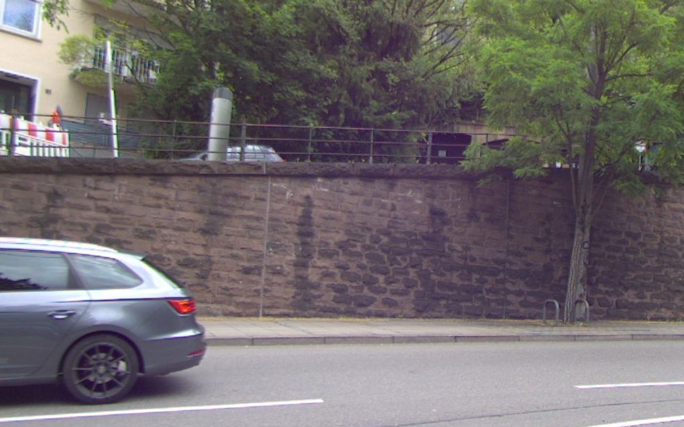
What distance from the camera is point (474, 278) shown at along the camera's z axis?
16.3 meters

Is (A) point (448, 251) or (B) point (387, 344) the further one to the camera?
(A) point (448, 251)

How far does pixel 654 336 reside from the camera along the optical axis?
12.1 meters

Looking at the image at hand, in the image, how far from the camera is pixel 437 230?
16357mm

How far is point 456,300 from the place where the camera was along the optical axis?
16100 millimetres

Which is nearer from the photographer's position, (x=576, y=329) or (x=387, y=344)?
(x=387, y=344)

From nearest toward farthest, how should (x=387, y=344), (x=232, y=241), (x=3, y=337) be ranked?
(x=3, y=337)
(x=387, y=344)
(x=232, y=241)

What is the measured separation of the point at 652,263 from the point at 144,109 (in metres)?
19.8

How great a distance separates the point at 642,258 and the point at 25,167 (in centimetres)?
1410

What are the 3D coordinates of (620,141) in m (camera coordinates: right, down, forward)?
(5.63, -1.39, 13.66)

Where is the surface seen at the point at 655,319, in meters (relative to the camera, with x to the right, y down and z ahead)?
(7.13, 2.31, 15.08)

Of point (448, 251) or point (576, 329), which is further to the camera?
point (448, 251)

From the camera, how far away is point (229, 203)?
50.0 feet

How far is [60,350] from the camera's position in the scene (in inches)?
251

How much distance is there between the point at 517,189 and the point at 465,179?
142cm

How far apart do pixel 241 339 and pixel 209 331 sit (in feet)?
12.3

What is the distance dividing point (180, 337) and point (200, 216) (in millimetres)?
8388

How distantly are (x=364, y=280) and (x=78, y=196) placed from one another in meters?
6.08

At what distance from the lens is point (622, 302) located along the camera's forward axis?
16.7m

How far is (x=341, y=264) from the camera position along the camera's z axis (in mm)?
15665

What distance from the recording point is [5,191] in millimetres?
13748

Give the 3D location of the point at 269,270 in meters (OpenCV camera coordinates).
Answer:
(-1.56, 1.20, 15.21)

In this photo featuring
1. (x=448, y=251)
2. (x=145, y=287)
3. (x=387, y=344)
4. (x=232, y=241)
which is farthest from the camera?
(x=448, y=251)
